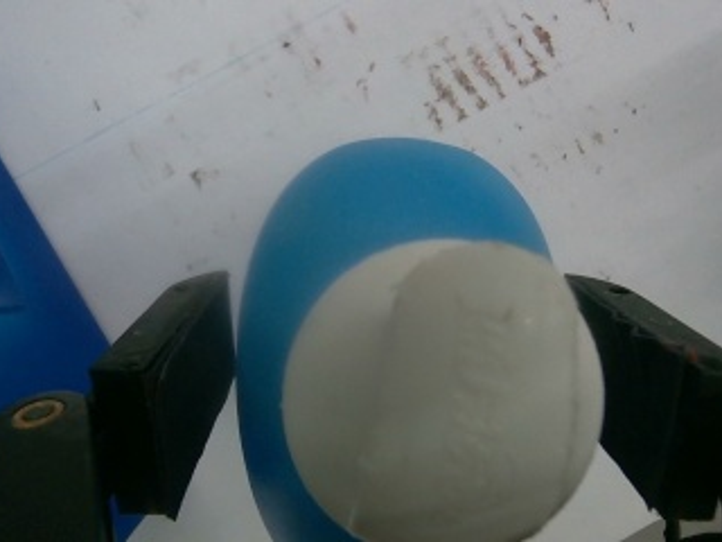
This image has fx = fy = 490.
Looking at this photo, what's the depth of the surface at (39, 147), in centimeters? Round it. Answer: 23 centimeters
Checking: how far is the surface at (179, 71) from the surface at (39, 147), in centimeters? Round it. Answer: 8 centimeters
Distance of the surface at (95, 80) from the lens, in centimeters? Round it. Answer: 23 centimeters
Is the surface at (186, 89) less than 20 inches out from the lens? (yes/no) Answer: Yes
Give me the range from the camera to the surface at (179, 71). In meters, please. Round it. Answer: 0.23 meters
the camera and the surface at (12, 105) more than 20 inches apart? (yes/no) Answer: No
